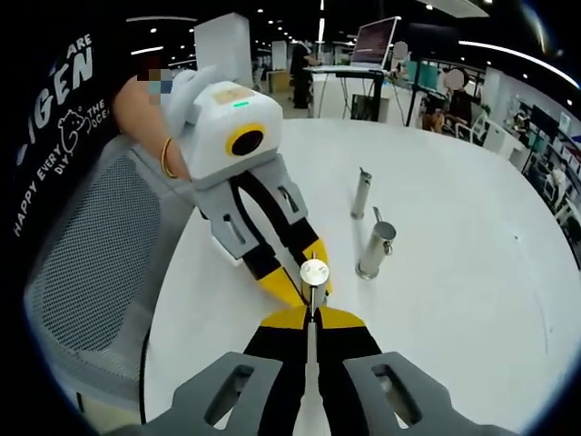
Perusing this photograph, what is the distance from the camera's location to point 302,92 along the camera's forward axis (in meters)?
2.932

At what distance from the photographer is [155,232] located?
0.780ft

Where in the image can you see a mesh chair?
[101,272]

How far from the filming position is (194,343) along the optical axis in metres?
0.134

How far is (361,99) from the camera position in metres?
1.751

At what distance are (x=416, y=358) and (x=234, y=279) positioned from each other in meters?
0.196

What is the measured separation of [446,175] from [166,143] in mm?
481

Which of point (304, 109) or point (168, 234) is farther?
point (304, 109)

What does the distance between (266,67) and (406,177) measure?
17.394 ft

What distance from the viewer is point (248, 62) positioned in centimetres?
302.7

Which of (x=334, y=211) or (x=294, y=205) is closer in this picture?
(x=294, y=205)

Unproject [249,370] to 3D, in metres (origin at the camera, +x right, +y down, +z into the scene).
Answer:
(-0.018, 0.050, 0.049)

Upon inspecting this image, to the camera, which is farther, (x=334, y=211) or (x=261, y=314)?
(x=334, y=211)

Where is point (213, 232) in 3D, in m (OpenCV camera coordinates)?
(-0.064, 0.007, 0.129)

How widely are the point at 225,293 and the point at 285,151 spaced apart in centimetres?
29.3

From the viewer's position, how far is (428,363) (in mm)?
113

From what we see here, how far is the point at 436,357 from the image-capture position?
0.377ft

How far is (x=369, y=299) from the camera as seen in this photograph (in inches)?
6.57
